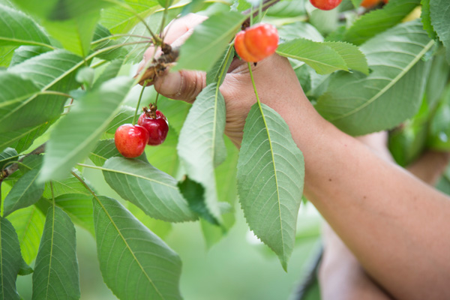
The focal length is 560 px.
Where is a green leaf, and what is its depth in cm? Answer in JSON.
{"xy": [271, 180], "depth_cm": 33.9}
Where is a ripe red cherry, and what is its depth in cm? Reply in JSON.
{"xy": [256, 42], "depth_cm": 30.3}
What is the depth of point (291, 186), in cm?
34.0
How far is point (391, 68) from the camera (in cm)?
42.9
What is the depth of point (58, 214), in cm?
35.5
